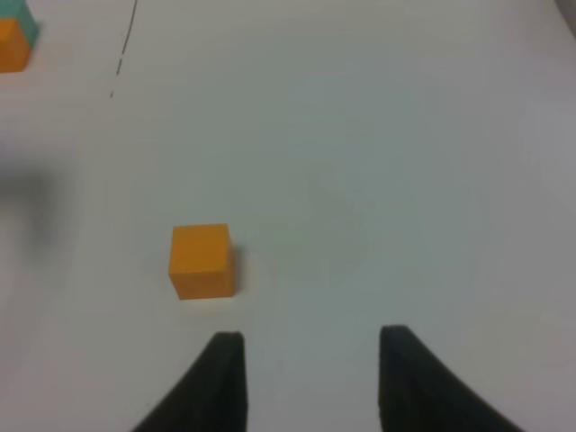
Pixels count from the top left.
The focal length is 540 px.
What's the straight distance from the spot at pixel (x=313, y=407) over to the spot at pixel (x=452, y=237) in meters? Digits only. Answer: 0.172
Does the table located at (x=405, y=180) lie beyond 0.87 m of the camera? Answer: no
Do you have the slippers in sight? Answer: no
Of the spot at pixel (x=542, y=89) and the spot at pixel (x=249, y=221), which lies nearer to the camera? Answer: spot at pixel (x=249, y=221)
